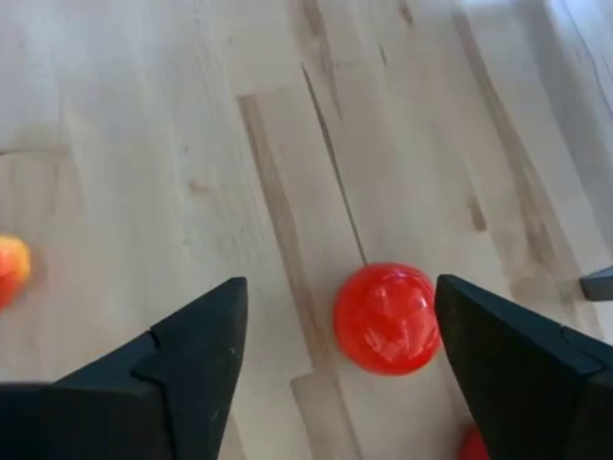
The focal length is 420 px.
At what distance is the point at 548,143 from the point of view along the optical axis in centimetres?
28.4

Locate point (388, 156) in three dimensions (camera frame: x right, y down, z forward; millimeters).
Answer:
(50, -44, 250)

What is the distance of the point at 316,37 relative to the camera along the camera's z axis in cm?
25.5

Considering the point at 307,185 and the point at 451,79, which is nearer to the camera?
the point at 307,185

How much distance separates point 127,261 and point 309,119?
12.6 cm

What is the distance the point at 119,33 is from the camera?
0.736 ft

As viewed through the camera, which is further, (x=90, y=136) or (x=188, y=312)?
(x=90, y=136)

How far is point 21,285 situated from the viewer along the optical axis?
0.18 meters

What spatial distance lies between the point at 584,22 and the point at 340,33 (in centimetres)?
20.9

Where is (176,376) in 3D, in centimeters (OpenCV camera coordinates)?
(-2.0, 2.2, 6.4)

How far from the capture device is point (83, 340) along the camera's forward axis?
7.48 inches

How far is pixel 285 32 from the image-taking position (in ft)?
0.82

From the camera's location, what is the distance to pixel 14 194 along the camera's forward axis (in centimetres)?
19.5

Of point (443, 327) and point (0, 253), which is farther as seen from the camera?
point (0, 253)

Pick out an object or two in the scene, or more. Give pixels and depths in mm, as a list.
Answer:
- round red fruit (387,318): 186 mm

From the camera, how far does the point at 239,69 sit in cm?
23.8

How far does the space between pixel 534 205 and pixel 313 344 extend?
173 millimetres

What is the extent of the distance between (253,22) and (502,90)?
0.568 feet
